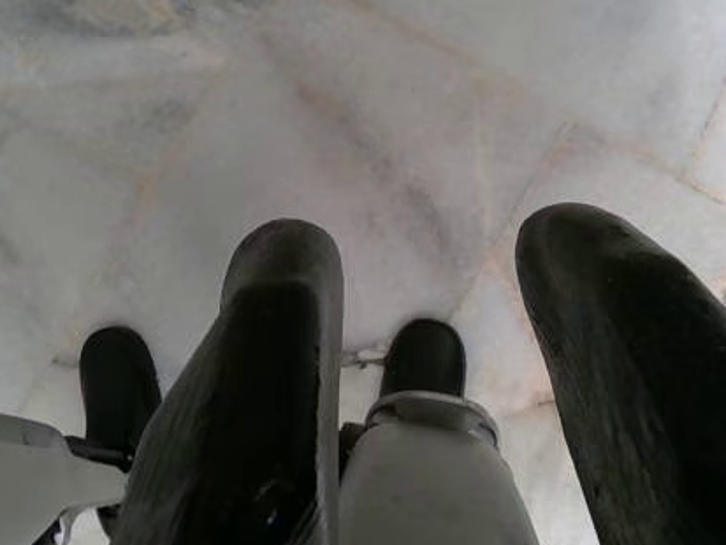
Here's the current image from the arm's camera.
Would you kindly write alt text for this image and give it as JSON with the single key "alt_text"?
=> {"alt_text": "Downward view of black, round-tipped gripper parts above a pale marble-look floor"}
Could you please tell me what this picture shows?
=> Several dark, rounded-ended parts and some pale grey parts extend from the bottom of the view over a pale, marble-like floor with brownish veins and seams.
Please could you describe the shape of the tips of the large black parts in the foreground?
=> Their tips are smoothly rounded, like blunt fingertips.
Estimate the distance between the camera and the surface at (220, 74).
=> ~26.1 in
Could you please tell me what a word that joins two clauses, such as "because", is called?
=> It is called a conjunction.
